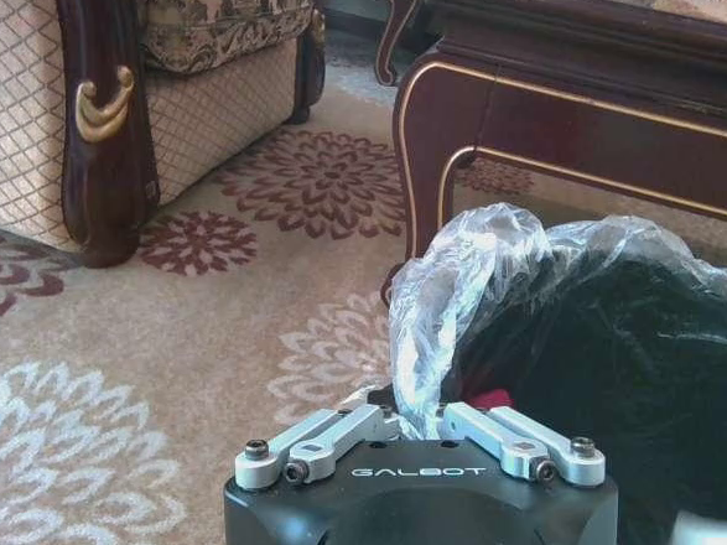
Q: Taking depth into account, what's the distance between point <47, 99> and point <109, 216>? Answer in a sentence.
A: The segment joining point <47, 99> and point <109, 216> has a length of 18.6 centimeters.
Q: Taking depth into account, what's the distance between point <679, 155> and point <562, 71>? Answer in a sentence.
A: The segment joining point <679, 155> and point <562, 71> has a length of 18.1 centimeters.
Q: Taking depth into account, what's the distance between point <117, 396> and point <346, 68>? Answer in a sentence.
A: The segment joining point <117, 396> and point <346, 68> has a length of 180.2 centimeters.
